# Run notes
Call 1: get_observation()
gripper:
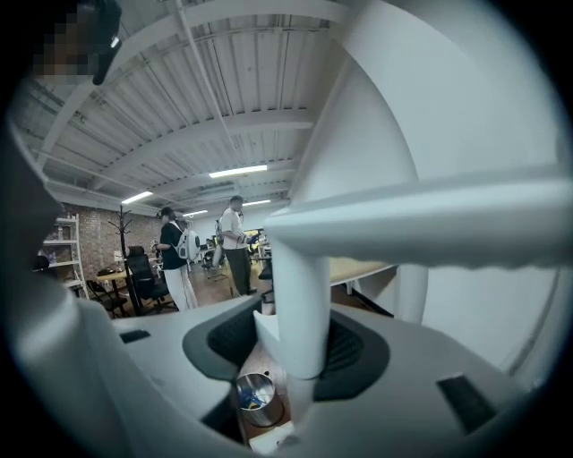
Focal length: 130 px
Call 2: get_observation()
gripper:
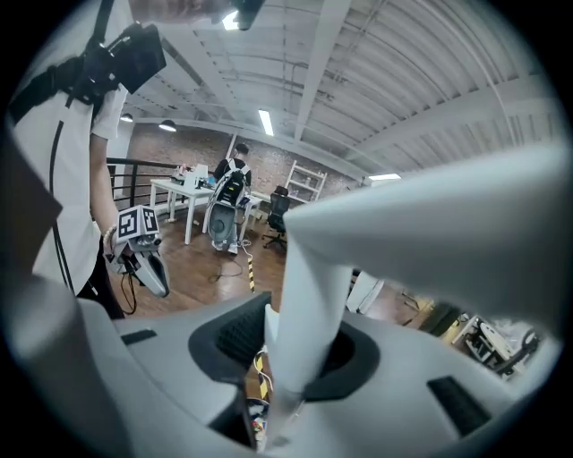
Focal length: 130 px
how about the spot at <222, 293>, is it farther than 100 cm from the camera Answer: Yes
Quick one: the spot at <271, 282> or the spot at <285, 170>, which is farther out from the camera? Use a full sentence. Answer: Ranking the spot at <285, 170> and the spot at <271, 282> by depth, the farther comes out as the spot at <285, 170>.
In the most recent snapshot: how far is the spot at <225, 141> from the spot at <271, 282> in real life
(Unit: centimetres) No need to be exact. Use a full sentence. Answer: Measured in 3D, the distance from the spot at <271, 282> to the spot at <225, 141> is 438 cm.
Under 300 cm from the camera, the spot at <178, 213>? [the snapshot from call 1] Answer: No
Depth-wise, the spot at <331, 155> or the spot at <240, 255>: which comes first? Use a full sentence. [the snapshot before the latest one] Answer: Between the spot at <331, 155> and the spot at <240, 255>, the one that comes first in depth is the spot at <331, 155>.
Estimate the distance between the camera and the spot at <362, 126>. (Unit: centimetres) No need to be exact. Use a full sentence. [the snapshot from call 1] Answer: From where the picture was taken, the spot at <362, 126> is about 102 cm away.
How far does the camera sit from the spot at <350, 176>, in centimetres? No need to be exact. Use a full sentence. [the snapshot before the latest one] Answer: The camera sees the spot at <350, 176> at a depth of 146 cm.
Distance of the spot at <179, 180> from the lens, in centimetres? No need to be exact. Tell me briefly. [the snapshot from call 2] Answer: The depth of the spot at <179, 180> is 174 cm.
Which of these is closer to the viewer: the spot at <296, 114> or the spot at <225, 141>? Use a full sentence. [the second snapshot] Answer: From the camera's viewpoint, the closer of the spot at <296, 114> and the spot at <225, 141> is the spot at <296, 114>.
